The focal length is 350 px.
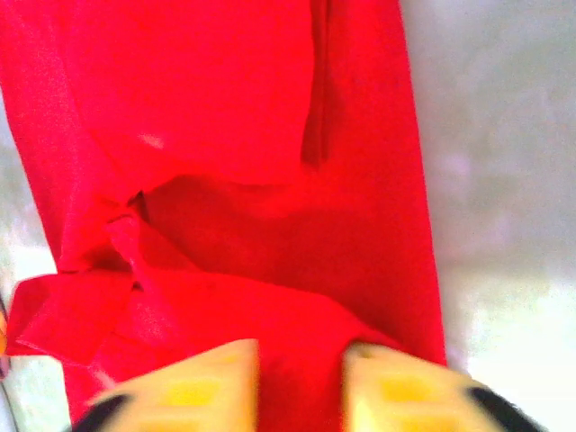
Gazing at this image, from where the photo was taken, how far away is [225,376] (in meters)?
0.070

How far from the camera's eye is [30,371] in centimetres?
30.0

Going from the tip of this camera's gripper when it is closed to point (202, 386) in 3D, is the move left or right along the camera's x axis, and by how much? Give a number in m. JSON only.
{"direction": "left", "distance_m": 0.019}

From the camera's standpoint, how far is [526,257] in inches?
4.03

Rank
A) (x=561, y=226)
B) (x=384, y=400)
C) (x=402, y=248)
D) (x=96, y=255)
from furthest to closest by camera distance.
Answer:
(x=96, y=255)
(x=402, y=248)
(x=561, y=226)
(x=384, y=400)

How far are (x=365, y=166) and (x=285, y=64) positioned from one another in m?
0.044

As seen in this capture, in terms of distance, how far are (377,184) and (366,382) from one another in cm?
6.9

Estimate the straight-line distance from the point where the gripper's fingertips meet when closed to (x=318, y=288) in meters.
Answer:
0.043

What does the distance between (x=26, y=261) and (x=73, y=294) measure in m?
0.117

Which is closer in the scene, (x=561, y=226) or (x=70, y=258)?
(x=561, y=226)

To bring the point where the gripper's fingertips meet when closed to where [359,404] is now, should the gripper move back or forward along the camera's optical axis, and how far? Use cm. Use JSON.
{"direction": "back", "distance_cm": 2.9}

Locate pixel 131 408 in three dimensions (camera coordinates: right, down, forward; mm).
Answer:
(-28, 33, 60)

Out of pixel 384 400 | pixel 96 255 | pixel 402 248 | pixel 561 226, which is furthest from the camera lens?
pixel 96 255

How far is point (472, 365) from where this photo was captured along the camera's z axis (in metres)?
0.117

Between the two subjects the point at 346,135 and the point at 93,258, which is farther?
the point at 93,258

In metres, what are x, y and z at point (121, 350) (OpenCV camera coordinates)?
(-0.087, 0.069, 0.179)

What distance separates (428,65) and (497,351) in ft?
0.304

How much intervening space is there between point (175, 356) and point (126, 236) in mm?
62

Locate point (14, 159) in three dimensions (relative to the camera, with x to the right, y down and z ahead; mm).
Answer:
(-190, -39, 239)

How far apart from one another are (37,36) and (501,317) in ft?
0.831

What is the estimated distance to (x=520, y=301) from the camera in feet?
0.347

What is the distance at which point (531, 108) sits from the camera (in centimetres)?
9.5

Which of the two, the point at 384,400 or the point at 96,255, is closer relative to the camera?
the point at 384,400

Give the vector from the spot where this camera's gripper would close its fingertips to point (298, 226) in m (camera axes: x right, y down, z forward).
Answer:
(0.001, -0.033, 0.042)

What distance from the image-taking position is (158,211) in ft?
0.550

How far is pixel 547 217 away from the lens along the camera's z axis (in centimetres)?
9.8

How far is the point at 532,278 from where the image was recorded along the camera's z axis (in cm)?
10.3
